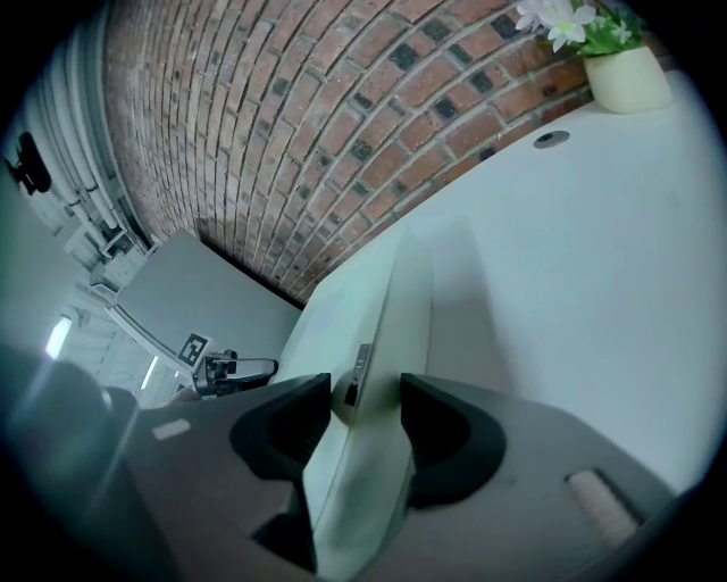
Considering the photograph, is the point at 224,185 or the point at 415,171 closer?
the point at 415,171

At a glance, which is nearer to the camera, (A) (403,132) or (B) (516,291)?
(B) (516,291)

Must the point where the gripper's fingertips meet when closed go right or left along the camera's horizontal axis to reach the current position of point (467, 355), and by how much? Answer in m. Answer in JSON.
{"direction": "right", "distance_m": 0.091}

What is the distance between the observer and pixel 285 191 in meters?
0.434

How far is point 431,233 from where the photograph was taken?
0.260 meters

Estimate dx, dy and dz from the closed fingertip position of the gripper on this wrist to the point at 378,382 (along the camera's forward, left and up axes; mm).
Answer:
(-8, -17, -4)

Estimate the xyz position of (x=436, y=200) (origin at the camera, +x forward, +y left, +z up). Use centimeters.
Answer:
(29.9, -14.4, 17.5)

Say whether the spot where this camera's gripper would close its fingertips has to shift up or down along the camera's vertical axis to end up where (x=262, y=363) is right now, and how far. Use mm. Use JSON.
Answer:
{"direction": "down", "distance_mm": 56}

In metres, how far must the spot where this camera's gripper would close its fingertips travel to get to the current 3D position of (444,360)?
0.083

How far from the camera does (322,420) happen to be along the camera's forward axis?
0.283 ft

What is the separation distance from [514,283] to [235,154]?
2.215ft

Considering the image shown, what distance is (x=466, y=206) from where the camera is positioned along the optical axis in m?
0.221

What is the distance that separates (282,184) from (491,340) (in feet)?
1.841

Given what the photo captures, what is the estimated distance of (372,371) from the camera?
3.91 inches

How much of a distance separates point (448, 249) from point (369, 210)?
0.908 feet

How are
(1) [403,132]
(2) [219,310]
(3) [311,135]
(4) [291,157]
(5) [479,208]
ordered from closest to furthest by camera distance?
(5) [479,208] < (1) [403,132] < (3) [311,135] < (4) [291,157] < (2) [219,310]

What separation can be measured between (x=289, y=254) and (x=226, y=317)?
16.90 inches

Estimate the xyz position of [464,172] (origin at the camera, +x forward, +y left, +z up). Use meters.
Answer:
(0.281, -0.206, 0.240)

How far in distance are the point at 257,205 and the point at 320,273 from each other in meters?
0.355

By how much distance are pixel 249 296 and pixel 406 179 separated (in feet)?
2.756

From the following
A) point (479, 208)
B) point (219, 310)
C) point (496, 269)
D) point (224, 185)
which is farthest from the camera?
point (219, 310)

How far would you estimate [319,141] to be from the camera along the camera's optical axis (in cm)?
30.7

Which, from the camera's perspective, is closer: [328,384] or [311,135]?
[328,384]

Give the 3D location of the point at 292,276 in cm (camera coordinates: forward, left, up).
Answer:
(80.0, 34.0, 6.5)

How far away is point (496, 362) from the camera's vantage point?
0.101 m

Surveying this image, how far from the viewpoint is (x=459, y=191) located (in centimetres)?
25.2

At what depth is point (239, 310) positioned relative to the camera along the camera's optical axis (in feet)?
2.365
